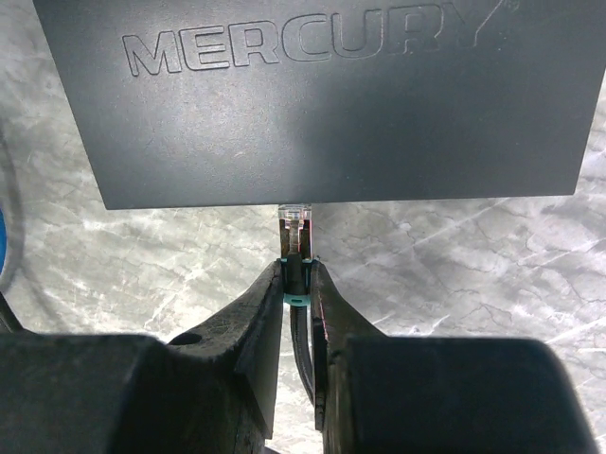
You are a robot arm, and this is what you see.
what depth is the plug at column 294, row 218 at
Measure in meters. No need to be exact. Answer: 0.14
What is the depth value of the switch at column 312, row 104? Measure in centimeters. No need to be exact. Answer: 11
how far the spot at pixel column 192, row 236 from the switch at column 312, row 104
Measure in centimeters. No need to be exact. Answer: 9
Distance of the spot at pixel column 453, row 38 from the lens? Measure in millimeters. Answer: 98
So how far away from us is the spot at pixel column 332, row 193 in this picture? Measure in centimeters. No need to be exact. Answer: 12
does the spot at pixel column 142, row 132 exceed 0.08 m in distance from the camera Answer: yes
